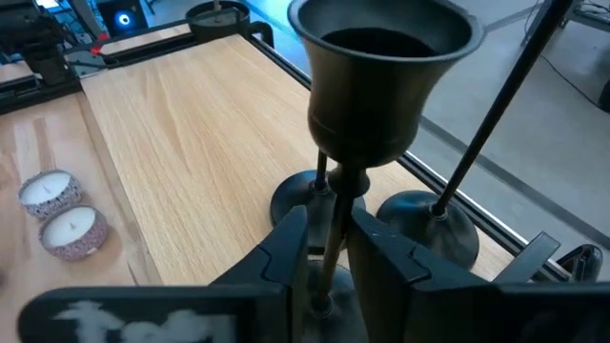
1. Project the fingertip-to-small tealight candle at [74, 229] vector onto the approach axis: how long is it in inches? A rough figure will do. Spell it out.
Eight inches.
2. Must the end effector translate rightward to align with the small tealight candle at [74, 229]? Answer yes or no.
No.
